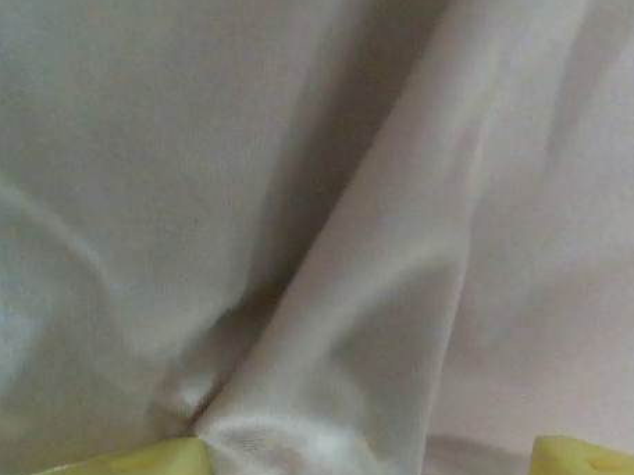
which of the spot at (481, 278) and the spot at (131, 45) does the camera see from farther away
Return JSON. -> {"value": "spot at (481, 278)"}
distance from camera to the spot at (339, 324) in meters? Return JSON. -> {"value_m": 0.092}
Need depth of the spot at (408, 399) from the camera. Answer in meters. Return JSON. -> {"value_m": 0.097}
At what distance from the camera does the spot at (275, 100) appear in meters? Return JSON. -> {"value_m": 0.078}
